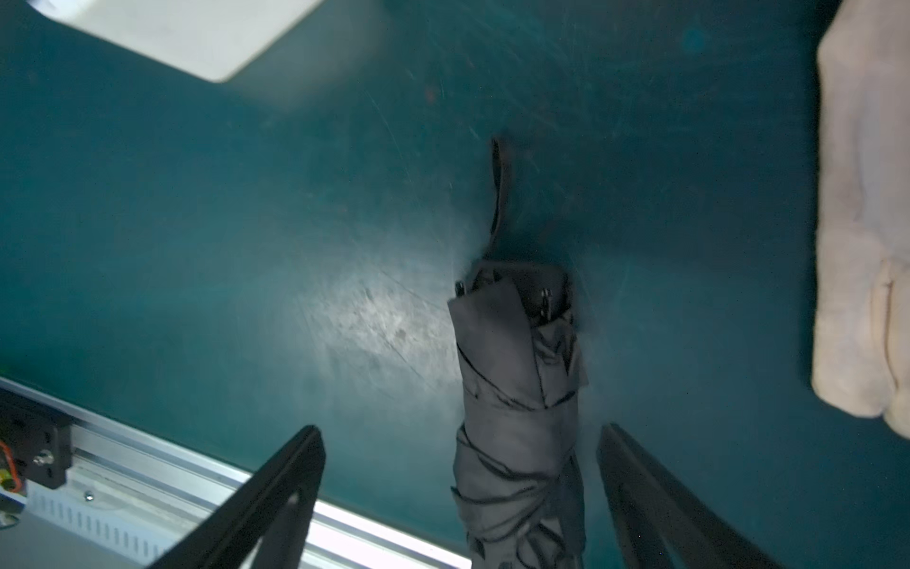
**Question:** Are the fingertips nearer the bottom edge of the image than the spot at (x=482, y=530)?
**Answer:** No.

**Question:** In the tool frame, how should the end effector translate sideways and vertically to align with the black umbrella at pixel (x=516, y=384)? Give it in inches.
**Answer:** The in-plane displacement from the gripper axis to the black umbrella at pixel (x=516, y=384) amounts to 0.9 in right and 0.9 in down.

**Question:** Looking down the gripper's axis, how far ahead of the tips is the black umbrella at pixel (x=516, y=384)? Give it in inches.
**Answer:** The forward offset of the black umbrella at pixel (x=516, y=384) from the gripper's fingertips along the approach axis is 1.9 in.

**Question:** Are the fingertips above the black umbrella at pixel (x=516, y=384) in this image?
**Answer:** No.

